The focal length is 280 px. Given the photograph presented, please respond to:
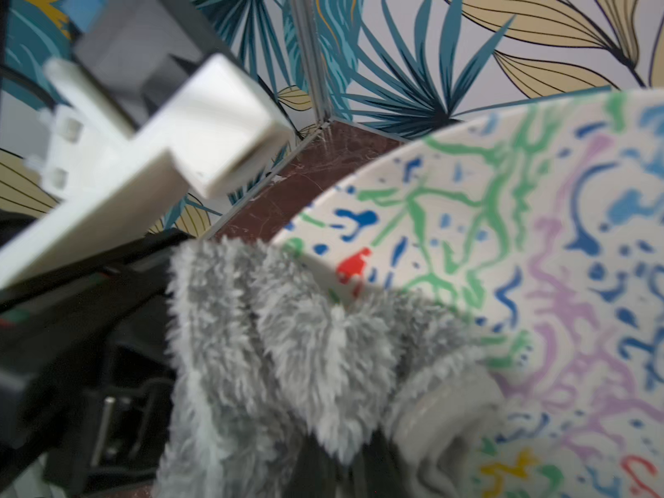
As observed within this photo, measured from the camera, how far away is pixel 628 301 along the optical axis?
2.87 inches

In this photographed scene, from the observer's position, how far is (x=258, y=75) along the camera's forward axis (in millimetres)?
553

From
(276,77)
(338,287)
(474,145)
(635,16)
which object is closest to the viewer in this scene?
(474,145)

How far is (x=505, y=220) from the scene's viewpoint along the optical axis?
73 millimetres

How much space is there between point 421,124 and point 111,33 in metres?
0.582

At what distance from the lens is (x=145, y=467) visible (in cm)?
9.9

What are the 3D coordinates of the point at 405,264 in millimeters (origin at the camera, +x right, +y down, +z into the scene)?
(22, 4, 83)

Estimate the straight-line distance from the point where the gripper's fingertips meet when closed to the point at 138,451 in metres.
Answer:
0.071

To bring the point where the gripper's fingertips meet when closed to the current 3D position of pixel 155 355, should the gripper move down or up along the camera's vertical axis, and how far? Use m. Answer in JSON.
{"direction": "up", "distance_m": 0.020}

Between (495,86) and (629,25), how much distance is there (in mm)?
152

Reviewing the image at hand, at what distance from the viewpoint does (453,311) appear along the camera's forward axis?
0.275 ft

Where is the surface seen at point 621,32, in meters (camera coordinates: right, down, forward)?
(0.344, -0.239, 0.315)

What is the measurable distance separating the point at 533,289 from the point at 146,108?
0.114 meters

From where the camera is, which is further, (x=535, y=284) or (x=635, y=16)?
(x=635, y=16)

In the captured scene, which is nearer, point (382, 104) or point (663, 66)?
point (663, 66)

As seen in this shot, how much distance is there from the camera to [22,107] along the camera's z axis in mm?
339

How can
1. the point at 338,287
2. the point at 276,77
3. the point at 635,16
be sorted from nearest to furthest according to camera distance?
the point at 338,287 < the point at 635,16 < the point at 276,77

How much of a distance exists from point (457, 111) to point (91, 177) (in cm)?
55.4

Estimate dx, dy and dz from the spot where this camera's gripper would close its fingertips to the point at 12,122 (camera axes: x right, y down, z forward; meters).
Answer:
(-0.378, -0.188, 0.243)

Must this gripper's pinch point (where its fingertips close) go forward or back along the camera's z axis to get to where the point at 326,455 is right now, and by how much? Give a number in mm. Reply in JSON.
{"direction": "back", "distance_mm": 30}

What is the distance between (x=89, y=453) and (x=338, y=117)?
722 mm

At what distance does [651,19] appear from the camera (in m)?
0.295

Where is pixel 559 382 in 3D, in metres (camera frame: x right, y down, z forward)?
(0.069, 0.038, 0.083)

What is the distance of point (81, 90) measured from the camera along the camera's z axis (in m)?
0.072

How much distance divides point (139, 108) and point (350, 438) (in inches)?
3.58

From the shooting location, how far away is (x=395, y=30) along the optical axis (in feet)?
1.561
